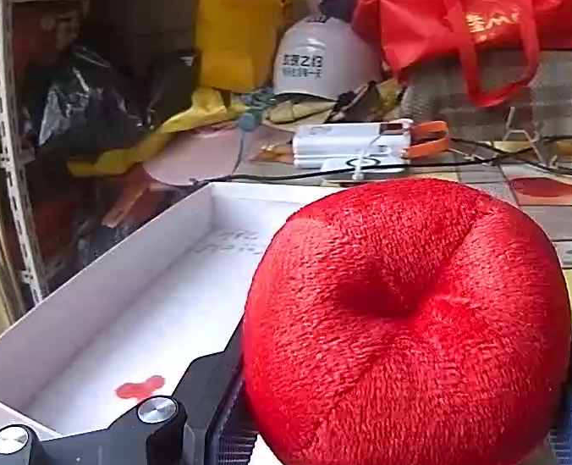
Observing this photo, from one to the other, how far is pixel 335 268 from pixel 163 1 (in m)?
1.25

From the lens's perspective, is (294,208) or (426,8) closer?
(294,208)

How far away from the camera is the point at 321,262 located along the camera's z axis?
90mm

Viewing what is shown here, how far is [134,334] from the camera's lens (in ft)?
1.06

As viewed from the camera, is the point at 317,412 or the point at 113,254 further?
the point at 113,254

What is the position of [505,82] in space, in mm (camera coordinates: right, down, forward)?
(337, -234, 736)

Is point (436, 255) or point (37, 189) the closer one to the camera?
point (436, 255)

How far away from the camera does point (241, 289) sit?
0.37 m

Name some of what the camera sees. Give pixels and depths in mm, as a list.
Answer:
- shallow white box (112, 302): 344 mm
- red plush apple (404, 336): 81 mm

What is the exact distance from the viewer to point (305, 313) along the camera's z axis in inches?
3.36

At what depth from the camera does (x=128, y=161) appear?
41.23 inches

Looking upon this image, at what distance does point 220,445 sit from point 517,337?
0.167 feet

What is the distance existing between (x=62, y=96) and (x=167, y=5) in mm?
388

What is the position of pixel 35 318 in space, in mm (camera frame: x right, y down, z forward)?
(-148, 51, 278)

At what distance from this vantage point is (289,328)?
0.278 ft

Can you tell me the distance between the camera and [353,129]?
657mm

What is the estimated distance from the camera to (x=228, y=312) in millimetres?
343

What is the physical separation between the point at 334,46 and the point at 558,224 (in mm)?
610
